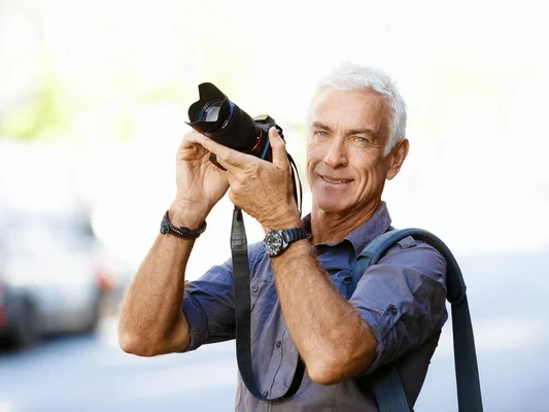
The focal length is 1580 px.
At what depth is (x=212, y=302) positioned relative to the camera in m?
3.99

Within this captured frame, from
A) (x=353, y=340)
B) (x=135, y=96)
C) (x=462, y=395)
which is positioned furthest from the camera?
(x=135, y=96)

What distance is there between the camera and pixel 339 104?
3.82 meters

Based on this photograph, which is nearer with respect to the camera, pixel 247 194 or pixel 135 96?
pixel 247 194

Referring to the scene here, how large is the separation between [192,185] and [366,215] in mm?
502

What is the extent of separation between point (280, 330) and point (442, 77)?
1071 inches

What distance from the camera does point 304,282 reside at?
3139mm

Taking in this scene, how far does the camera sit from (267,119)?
3.60m

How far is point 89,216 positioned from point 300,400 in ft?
44.3

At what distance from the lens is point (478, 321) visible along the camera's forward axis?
1809cm

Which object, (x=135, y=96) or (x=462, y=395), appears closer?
(x=462, y=395)

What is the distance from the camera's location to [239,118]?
3340 millimetres

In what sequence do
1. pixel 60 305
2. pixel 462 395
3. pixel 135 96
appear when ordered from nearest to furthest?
pixel 462 395, pixel 60 305, pixel 135 96

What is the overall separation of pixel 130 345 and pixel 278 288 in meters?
0.67

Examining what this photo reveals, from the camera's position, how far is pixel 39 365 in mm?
14890

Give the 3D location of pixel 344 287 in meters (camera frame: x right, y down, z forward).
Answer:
(0.16, 0.19, 3.58)

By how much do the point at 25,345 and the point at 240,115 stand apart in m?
12.8

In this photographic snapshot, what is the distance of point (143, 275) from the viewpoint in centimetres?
367

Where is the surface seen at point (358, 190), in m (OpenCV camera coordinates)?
(0.21, -0.04, 3.86)

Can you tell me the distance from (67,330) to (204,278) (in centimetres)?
1310

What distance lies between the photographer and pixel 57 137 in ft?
100.0

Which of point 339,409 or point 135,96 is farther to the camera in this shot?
point 135,96

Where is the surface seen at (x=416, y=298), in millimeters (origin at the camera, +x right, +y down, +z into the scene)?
(296, 192, 3295)
